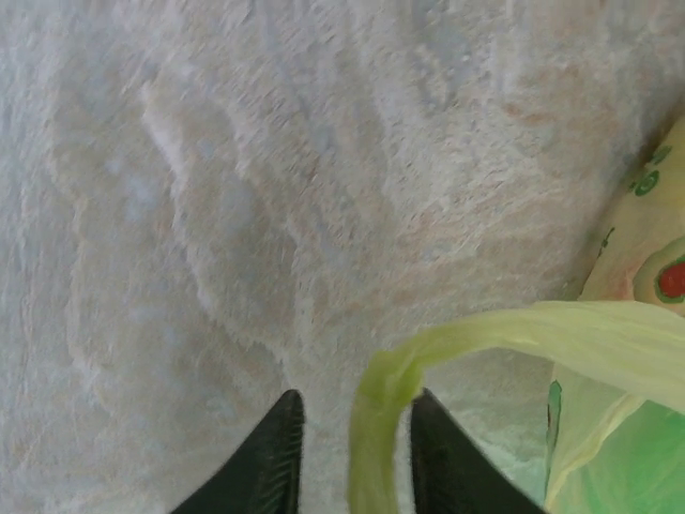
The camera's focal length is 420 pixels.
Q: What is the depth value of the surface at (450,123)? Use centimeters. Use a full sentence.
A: The depth of the surface at (450,123) is 14.4 centimeters.
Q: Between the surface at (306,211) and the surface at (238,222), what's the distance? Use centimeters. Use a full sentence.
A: Measured point to point, the surface at (306,211) and the surface at (238,222) are 2.1 centimeters apart.
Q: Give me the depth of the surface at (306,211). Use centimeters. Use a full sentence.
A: The surface at (306,211) sits 13.1 centimeters from the camera.
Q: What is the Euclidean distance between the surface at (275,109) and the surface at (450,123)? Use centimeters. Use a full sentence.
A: The 3D distance between the surface at (275,109) and the surface at (450,123) comes to 6.2 centimeters.
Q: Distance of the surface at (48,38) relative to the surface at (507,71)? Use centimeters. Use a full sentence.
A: Measured in 3D, the distance from the surface at (507,71) to the surface at (48,38) is 13.6 centimeters.
